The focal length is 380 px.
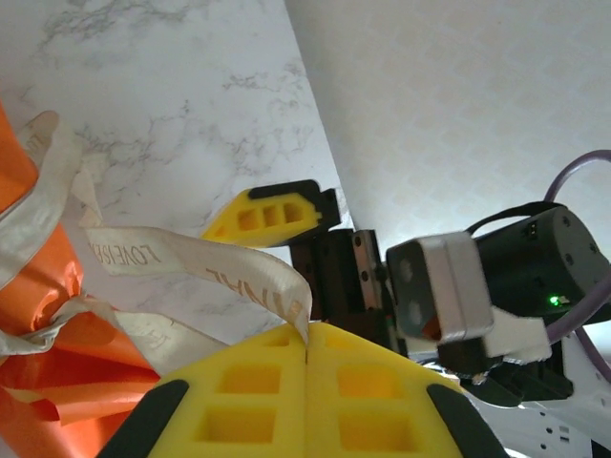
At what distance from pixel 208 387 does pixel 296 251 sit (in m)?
0.178

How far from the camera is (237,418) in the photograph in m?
0.060

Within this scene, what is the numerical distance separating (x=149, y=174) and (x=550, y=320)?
34.6cm

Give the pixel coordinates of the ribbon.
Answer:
(192, 262)

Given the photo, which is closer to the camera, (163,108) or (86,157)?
(86,157)

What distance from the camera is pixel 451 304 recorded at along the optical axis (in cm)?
14.1

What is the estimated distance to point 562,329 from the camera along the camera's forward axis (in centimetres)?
17.6

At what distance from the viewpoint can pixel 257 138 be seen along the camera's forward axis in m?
0.498

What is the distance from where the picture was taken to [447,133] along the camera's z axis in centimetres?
60.6

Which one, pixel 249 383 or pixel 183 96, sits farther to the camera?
pixel 183 96

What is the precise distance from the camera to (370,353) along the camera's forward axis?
75mm

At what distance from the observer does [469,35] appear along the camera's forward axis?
52.5 centimetres

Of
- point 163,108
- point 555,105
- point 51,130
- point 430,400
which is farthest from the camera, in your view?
point 555,105

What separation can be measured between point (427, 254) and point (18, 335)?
0.769 feet

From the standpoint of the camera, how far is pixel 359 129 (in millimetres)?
674

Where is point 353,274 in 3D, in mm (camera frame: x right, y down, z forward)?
(29, 27, 218)

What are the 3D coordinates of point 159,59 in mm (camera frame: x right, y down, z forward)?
(-148, -172, 380)

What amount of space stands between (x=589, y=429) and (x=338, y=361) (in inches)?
13.94
